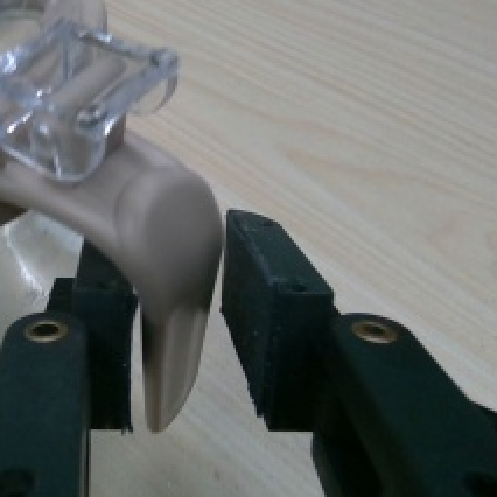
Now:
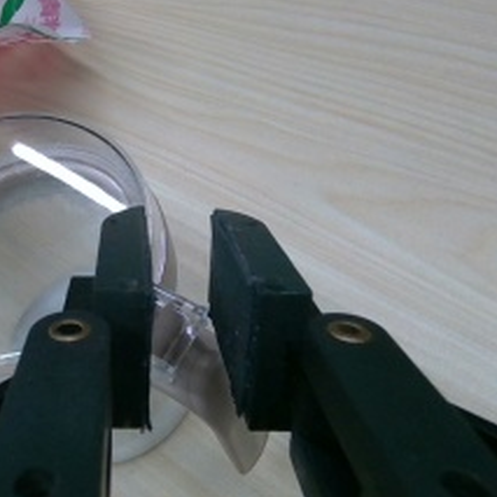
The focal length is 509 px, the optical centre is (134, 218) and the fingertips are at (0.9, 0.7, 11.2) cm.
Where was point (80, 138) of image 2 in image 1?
out of view
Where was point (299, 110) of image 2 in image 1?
[264, 64]
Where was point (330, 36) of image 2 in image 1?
[305, 4]
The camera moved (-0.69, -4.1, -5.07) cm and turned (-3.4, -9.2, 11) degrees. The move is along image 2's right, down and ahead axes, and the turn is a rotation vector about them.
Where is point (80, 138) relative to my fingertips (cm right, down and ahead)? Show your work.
Match in image 1: out of view, so can't triangulate
Depth ≈ 14.3 cm
Right of the camera = (x − centre x) × depth / focal length = (80 − 134) × 14.3 / 509 = -1.5 cm
Down from the camera = (y − centre y) × depth / focal length = (138 − 218) × 14.3 / 509 = -2.2 cm
Offset = (right, down, depth) − fingertips = (-1.5, -2.2, 14.3) − (0.9, 0.7, 11.2) = (-2.4, -2.9, 3.1) cm
Would closing now pinch that exact spot? no
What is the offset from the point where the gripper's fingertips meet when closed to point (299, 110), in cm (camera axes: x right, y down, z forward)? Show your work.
Match in image 1: (264, 64)
Lens distortion: small
Corrected for the turn = (264, 64) rotated by (3.4, 9.2, -11) degrees = (321, -11)
Disparity in y = -11 − 110 = -121 px
Pixels from centre = -11 − 218 = -229 px
Depth = (focal length × move down − pixels from centre × move ahead) / disparity = (509 × (-4.1) − (-229) × (-5.07)) / (-121) = (-2086.9 − 1161.03) / (-121) = -3247.93 / (-121) = 26.8 cm
Right of the camera = (x − centre x) × depth / focal length = (299 − 134) × 26.8 / 509 = 8.7 cm
Down from the camera = (y − centre y) × depth / focal length = (110 − 218) × 26.8 / 509 = -5.7 cm
Offset = (right, down, depth) − fingertips = (8.7, -5.7, 26.8) − (0.9, 0.7, 11.2) = (7.8, -6.4, 15.6) cm
Would closing now pinch that exact spot? no
